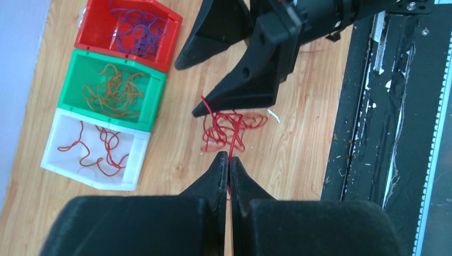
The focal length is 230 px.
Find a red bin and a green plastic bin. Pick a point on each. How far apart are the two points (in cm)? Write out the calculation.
Red bin: pixel (102, 26), depth ≈ 48.2 cm
Green plastic bin: pixel (88, 61), depth ≈ 46.6 cm
Difference in the image plane ≈ 8.2 cm
Depth difference = 48.2 - 46.6 = 1.6 cm
Total distance = sqrt(difference in the image plane^2 + depth difference^2) = sqrt(8.2^2 + 1.6^2) = 8.4 cm
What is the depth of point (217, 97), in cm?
20.0
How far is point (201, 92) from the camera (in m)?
0.47
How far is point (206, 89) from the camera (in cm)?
47.0
